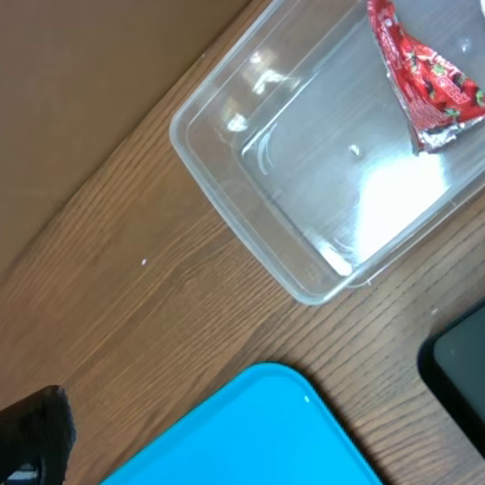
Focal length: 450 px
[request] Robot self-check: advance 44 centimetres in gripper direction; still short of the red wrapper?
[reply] No.
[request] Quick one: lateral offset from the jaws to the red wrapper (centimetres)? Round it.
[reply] right by 12
